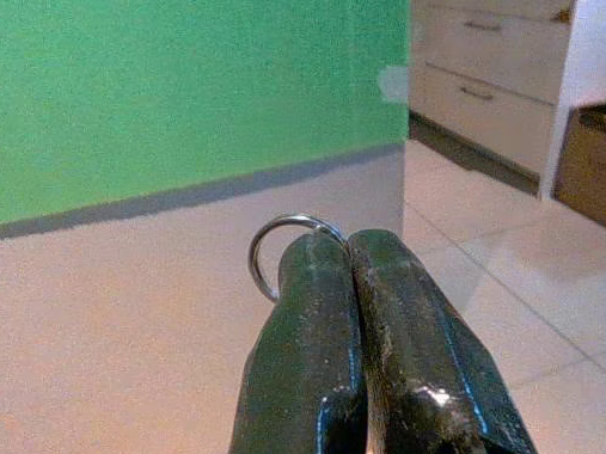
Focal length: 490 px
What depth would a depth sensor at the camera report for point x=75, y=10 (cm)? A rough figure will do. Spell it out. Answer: Forty-eight centimetres
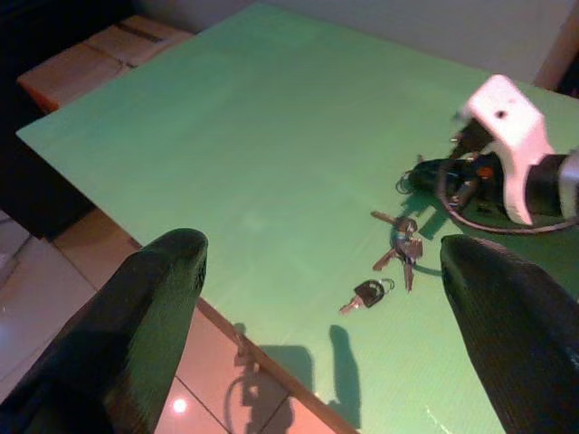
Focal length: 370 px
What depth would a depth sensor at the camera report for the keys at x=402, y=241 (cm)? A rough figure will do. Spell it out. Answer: Thirty-three centimetres
